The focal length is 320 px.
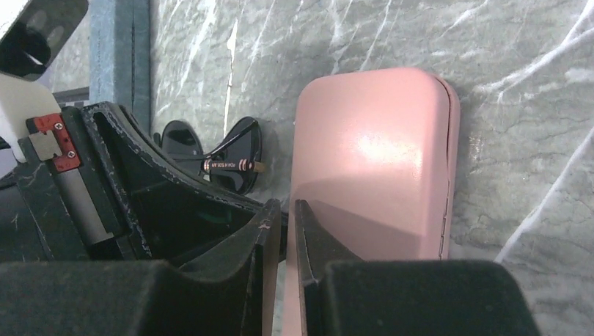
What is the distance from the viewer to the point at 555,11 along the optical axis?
0.381ft

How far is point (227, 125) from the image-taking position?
0.781 feet

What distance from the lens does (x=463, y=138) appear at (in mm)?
136

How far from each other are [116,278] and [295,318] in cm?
13.0

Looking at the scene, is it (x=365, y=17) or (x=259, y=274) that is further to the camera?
(x=365, y=17)

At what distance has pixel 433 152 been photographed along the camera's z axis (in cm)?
11.6

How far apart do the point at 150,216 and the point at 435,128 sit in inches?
4.75

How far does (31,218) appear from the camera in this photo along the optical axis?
117 millimetres

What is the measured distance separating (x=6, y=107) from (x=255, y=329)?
108 millimetres

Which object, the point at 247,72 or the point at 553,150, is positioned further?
the point at 247,72

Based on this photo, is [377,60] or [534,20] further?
[377,60]

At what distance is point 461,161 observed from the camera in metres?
0.136

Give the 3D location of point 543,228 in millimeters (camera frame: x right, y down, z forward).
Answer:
(93, 23, 119)

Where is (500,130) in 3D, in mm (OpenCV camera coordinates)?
(83, -15, 128)

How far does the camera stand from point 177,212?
14.1 cm

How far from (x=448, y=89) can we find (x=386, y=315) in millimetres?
114

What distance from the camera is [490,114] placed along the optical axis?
130 mm
